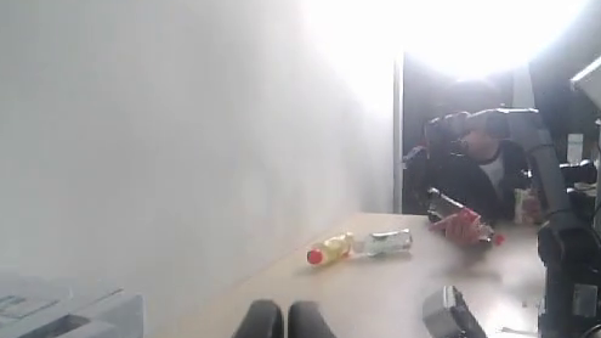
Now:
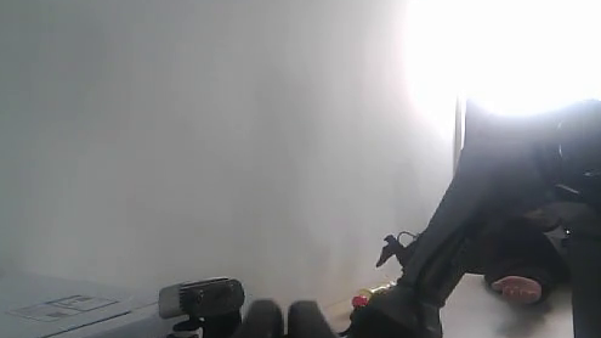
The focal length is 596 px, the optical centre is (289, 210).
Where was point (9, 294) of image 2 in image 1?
out of view
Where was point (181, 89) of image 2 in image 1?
[107, 49]
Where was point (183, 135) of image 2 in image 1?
[114, 100]
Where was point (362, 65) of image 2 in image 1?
[299, 6]
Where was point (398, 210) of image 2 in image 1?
[343, 155]
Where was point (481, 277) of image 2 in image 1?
[425, 218]
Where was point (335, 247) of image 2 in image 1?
[283, 199]
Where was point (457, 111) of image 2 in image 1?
[396, 47]
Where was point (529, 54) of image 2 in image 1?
out of view
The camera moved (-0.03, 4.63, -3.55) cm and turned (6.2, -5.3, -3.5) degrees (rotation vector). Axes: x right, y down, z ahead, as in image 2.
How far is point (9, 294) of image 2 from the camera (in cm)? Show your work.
Match in image 1: out of view, so can't triangulate
Depth ≈ 69.5 cm
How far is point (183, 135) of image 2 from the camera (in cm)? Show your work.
Match in image 1: (114, 100)
Lens distortion: small
With the camera's turn undone = (114, 100) rotated by (-6.2, 5.3, 3.5) degrees = (179, 159)
Shift in y = 159 − 135 = 24 px
Pixels from centre = 159 − 210 = -51 px
Depth = (focal length × move down − pixels from centre × move ahead) ÷ shift = (596 × 4.63 − (-51) × (-3.55)) ÷ 24 = (2759.48 − 181.05) ÷ 24 = 2578.43 ÷ 24 = 107.4 cm
